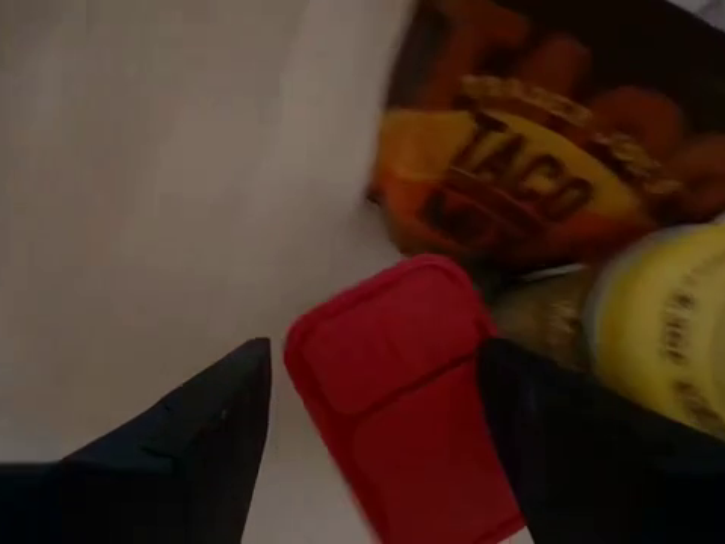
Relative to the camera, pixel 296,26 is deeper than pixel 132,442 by 14.7 centimetres.
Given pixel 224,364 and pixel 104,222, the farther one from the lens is pixel 104,222.
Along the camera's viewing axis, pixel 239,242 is 19.4 centimetres out.
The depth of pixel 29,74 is 19.5 centimetres.
